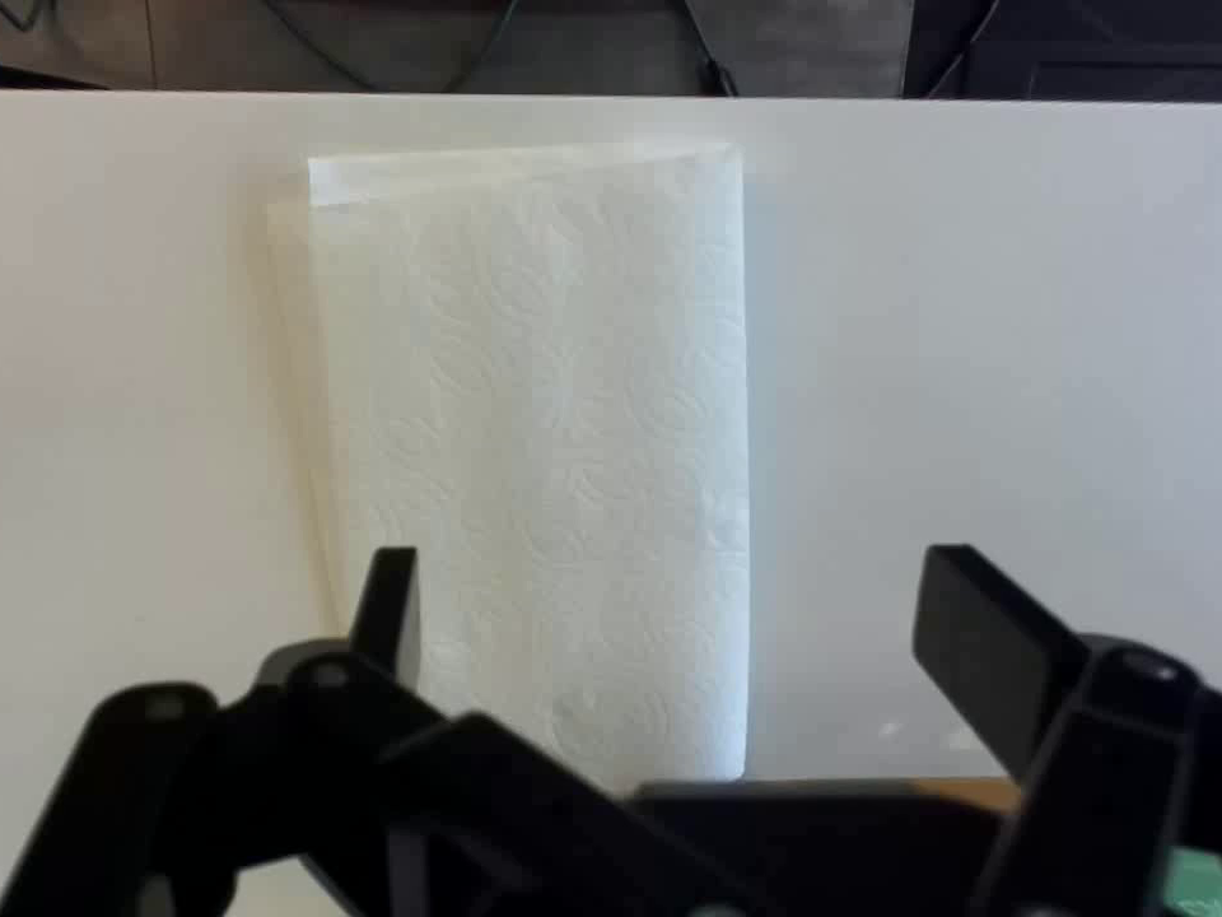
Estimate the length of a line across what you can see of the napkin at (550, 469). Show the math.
Physical span ≈ 17.9 cm
Edges: (310, 477), (746, 464)
Apparent span = √((746 - 310)² + (477 - 464)²) = 436 px
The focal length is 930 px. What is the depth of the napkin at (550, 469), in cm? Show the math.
Depth = focal length × physical span / apparent span = 930 × 17.9 / 436 = 38.2 cm
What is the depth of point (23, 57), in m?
1.101
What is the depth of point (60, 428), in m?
0.371
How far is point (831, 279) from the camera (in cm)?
36.6
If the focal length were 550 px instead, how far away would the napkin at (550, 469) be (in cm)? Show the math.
Depth = focal length × physical span / apparent span = 550 × 17.9 / 436 = 22.6 cm
